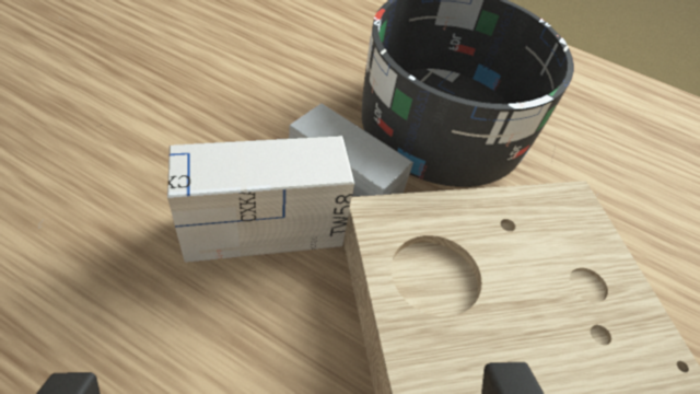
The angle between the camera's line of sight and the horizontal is 51°.
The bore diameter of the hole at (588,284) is 1.9 centimetres.
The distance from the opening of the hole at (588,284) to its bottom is 0.3 centimetres.
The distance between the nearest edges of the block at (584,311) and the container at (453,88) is 2.3 centimetres.
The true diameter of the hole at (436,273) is 4.5 centimetres.
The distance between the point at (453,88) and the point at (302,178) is 18.8 centimetres.
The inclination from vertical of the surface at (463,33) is 2°.
